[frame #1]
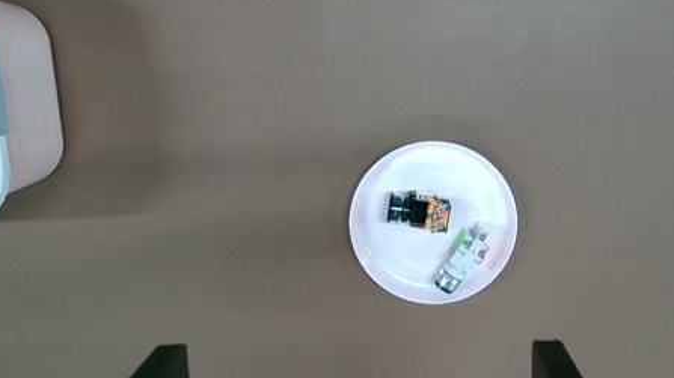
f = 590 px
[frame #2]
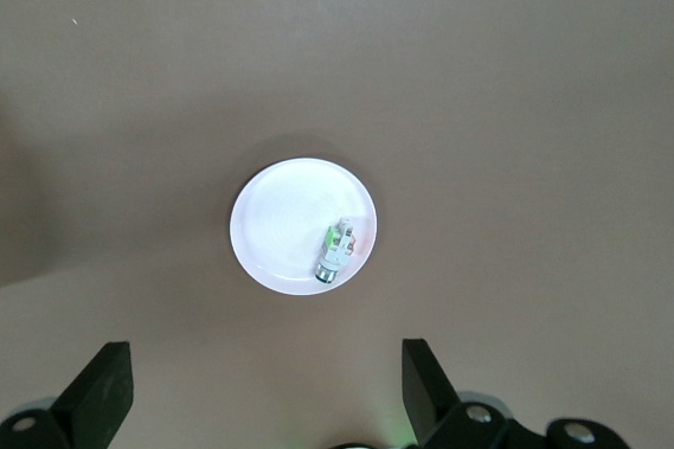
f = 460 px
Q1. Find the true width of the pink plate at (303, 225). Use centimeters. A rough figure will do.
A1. 19 centimeters

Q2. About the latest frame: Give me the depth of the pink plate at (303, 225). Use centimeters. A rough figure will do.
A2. 59 centimeters

